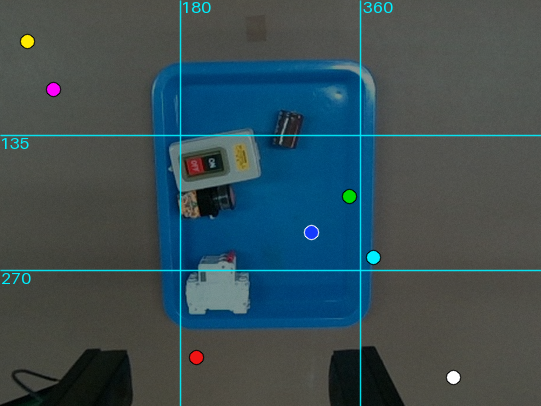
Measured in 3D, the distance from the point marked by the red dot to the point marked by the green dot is 30.1 centimetres.
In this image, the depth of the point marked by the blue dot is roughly 58.9 centimetres.
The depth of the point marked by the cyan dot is 59.8 centimetres.
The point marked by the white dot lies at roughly 63.3 centimetres from the camera.
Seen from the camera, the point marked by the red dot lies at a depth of 62.1 centimetres.
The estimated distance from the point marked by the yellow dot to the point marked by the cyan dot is 51.0 centimetres.
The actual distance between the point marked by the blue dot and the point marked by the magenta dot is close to 36.9 centimetres.
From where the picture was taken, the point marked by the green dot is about 57.8 centimetres away.
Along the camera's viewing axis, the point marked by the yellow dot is 54.1 centimetres out.
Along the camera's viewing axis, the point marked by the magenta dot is 55.2 centimetres out.
